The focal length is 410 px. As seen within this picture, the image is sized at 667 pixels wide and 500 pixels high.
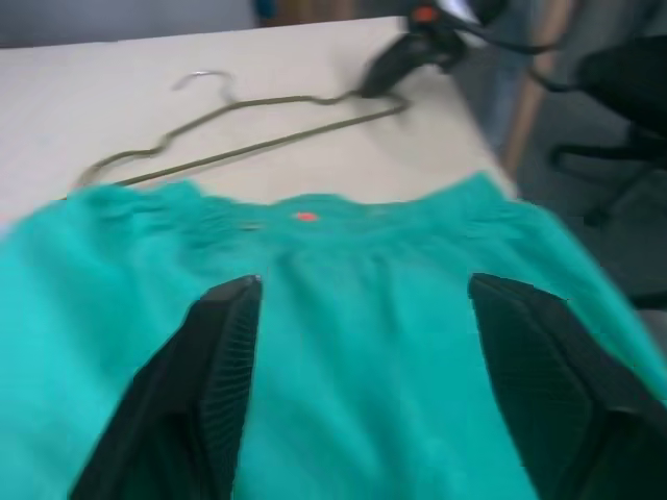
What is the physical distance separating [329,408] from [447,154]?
0.707ft

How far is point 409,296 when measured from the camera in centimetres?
20.2

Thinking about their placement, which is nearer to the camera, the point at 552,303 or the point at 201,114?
the point at 552,303

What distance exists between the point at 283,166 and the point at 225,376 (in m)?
0.251

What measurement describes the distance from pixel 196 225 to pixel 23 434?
128mm

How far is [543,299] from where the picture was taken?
80mm

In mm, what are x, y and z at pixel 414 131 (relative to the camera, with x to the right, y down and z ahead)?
(64, -97, 330)

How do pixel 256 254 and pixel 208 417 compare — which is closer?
pixel 208 417

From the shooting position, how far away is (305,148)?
0.321 meters

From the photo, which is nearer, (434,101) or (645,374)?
(645,374)

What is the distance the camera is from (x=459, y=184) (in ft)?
0.774

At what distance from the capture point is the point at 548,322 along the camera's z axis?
73 millimetres

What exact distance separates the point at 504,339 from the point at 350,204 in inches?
7.64

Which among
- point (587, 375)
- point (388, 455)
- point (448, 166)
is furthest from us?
point (448, 166)

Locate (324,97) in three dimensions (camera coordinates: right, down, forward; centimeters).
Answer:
(-0.9, -14.1, 37.4)

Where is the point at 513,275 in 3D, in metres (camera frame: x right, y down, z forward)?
(0.094, 0.012, 0.217)

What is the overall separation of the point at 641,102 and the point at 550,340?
114.7 cm

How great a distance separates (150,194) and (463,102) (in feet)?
0.872

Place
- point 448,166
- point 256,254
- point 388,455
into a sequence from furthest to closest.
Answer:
point 448,166, point 256,254, point 388,455

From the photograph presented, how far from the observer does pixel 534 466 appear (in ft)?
0.239

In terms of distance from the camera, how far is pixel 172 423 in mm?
59

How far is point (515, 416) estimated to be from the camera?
8.0 centimetres

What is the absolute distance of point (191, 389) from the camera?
6.2 centimetres
